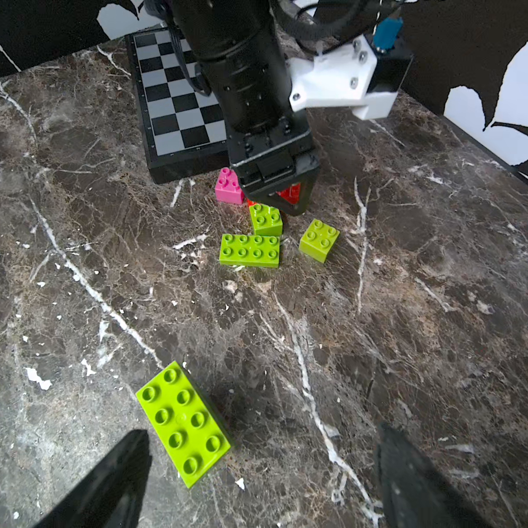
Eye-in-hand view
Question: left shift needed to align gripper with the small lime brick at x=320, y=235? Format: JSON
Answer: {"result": false}

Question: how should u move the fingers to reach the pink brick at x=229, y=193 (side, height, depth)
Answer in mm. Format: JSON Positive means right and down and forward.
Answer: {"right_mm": -38, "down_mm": -10, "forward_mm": 283}

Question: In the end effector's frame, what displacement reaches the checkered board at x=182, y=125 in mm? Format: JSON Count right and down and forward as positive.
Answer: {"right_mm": -101, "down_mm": -75, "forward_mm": 349}

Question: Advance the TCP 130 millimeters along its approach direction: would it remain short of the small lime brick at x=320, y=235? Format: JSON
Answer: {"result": true}

